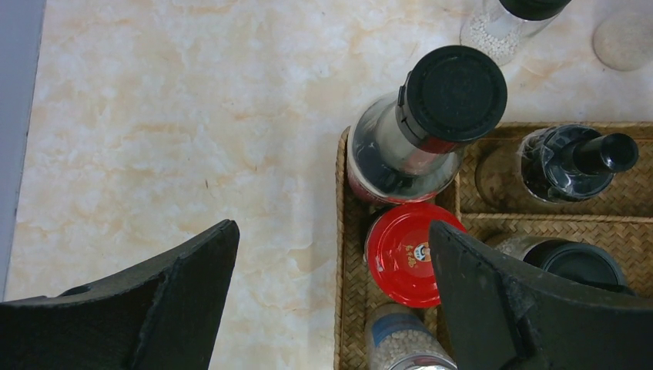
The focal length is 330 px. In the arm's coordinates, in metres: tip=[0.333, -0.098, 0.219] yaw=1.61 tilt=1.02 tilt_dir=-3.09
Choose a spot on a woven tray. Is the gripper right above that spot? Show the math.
Woven tray: at (608, 221)
Spot straight below the gripper: (336, 231)
Error right in the picture: about 0.246 m
Error up in the picture: about 0.009 m
Picture right, in the arm's axes = (cos(yaw), sin(yaw)) = (cos(1.61), sin(1.61)) = (-0.039, 0.999)
Picture up, in the arm's axes = (-sin(yaw), cos(yaw)) = (-0.999, -0.039)
Move = error right * picture right + error up * picture up = 0.246 * (-0.039, 0.999) + 0.009 * (-0.999, -0.039) = (-0.019, 0.245) m
Target = tip + move = (0.333, -0.098) + (-0.019, 0.245) = (0.314, 0.147) m
Distance to move = sqrt((-0.019)^2 + 0.245^2) = 0.246 m
Lined up (within 0.02 m)? 0.246 >= 0.02, so no
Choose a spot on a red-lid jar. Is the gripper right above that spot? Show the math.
Red-lid jar: at (397, 252)
Spot straight below the gripper: (336, 231)
Error right in the picture: about 0.039 m
Error up in the picture: about -0.014 m
Picture right, in the arm's axes = (cos(yaw), sin(yaw)) = (cos(1.61), sin(1.61)) = (-0.039, 0.999)
Picture up, in the arm's axes = (-sin(yaw), cos(yaw)) = (-0.999, -0.039)
Move = error right * picture right + error up * picture up = 0.039 * (-0.039, 0.999) + (-0.014) * (-0.999, -0.039) = (0.012, 0.040) m
Target = tip + move = (0.333, -0.098) + (0.012, 0.040) = (0.345, -0.058) m
Distance to move = sqrt(0.012^2 + 0.040^2) = 0.042 m
Lined up (within 0.02 m)? 0.042 >= 0.02, so no
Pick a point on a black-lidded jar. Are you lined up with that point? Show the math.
Black-lidded jar: at (413, 131)
Spot straight below the gripper: (336, 231)
Error right in the picture: about 0.027 m
Error up in the picture: about 0.030 m
Picture right, in the arm's axes = (cos(yaw), sin(yaw)) = (cos(1.61), sin(1.61)) = (-0.039, 0.999)
Picture up, in the arm's axes = (-sin(yaw), cos(yaw)) = (-0.999, -0.039)
Move = error right * picture right + error up * picture up = 0.027 * (-0.039, 0.999) + 0.030 * (-0.999, -0.039) = (-0.031, 0.026) m
Target = tip + move = (0.333, -0.098) + (-0.031, 0.026) = (0.302, -0.072) m
Distance to move = sqrt((-0.031)^2 + 0.026^2) = 0.040 m
Lined up (within 0.02 m)? 0.040 >= 0.02, so no
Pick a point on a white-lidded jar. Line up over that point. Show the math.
White-lidded jar: at (404, 348)
Spot straight below the gripper: (336, 231)
Error right in the picture: about 0.047 m
Error up in the picture: about -0.078 m
Picture right, in the arm's axes = (cos(yaw), sin(yaw)) = (cos(1.61), sin(1.61)) = (-0.039, 0.999)
Picture up, in the arm's axes = (-sin(yaw), cos(yaw)) = (-0.999, -0.039)
Move = error right * picture right + error up * picture up = 0.047 * (-0.039, 0.999) + (-0.078) * (-0.999, -0.039) = (0.076, 0.050) m
Target = tip + move = (0.333, -0.098) + (0.076, 0.050) = (0.409, -0.048) m
Distance to move = sqrt(0.076^2 + 0.050^2) = 0.091 m
Lined up already (within 0.02 m)? 0.091 >= 0.02, so no
